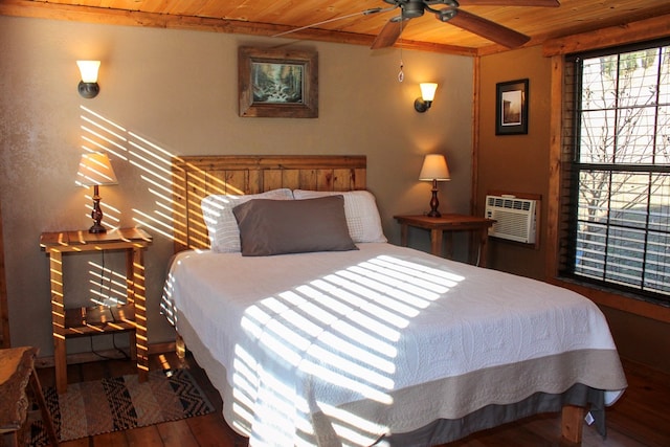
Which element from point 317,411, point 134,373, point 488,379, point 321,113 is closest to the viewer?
point 317,411

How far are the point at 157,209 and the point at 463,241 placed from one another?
100 inches

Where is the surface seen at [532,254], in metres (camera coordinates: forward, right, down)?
(4.62, 1.51, 0.24)

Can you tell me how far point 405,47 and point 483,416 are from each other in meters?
3.11

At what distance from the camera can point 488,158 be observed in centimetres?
500

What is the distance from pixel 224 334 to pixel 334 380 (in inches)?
28.0

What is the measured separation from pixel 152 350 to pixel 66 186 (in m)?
1.20

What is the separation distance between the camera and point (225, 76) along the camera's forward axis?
13.5 ft

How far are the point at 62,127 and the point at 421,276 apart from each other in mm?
2360

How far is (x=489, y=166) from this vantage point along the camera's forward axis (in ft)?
16.4

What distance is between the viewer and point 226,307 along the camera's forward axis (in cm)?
268

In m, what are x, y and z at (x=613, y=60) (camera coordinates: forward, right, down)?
(3.95, 1.82, -1.06)

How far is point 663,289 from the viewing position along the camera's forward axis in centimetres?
370

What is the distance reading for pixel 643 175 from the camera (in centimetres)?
378

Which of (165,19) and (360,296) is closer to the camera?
(360,296)

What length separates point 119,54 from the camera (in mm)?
3814

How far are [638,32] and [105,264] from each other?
3621 millimetres

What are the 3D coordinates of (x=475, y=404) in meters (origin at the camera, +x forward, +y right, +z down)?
(2.38, 0.55, 0.71)

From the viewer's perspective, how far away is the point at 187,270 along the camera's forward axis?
3465 mm

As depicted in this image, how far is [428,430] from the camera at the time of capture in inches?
90.9

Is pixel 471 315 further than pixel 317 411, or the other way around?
pixel 471 315

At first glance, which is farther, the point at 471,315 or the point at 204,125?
the point at 204,125

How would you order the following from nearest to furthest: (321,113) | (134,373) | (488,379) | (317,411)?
(317,411) < (488,379) < (134,373) < (321,113)
